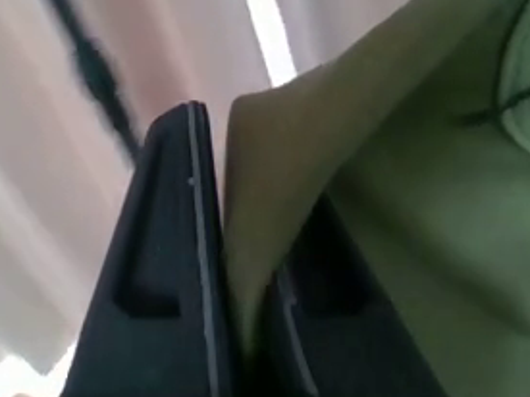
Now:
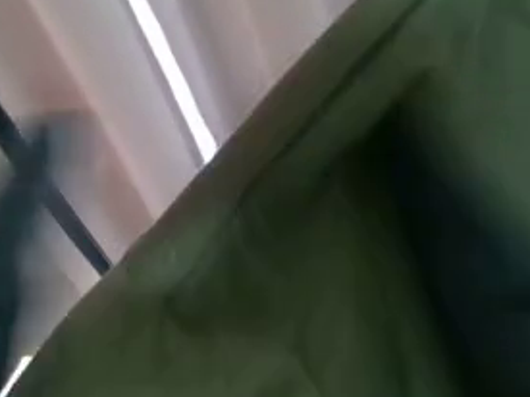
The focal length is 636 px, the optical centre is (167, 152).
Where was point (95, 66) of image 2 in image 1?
[207, 61]
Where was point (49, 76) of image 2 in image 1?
[158, 66]
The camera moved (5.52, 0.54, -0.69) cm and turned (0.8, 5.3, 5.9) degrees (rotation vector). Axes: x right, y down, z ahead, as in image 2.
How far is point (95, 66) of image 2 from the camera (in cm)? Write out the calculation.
In image 1: (207, 61)
Lens distortion: small
Without the rotation = (207, 61) rotated by (-0.8, -5.3, -5.9) degrees = (139, 70)
Shift in x = 139 - 95 = 44 px
Pixels from centre = 139 - 167 = -28 px
Depth = (focal length * move right - pixels from centre * move ahead) / shift = (636 * 5.52 - (-28) * (-0.69)) / 44 = (3510.72 - 19.32) / 44 = 3491.4 / 44 = 79.4 cm
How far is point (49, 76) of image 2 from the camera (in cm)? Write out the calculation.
In image 1: (158, 66)
Lens distortion: small
Without the rotation = (158, 66) rotated by (-0.8, -5.3, -5.9) degrees = (91, 79)
Shift in x = 91 - 49 = 42 px
Pixels from centre = 91 - 167 = -76 px
Depth = (focal length * move right - pixels from centre * move ahead) / shift = (636 * 5.52 - (-76) * (-0.69)) / 42 = (3510.72 - 52.44) / 42 = 3458.28 / 42 = 82.3 cm
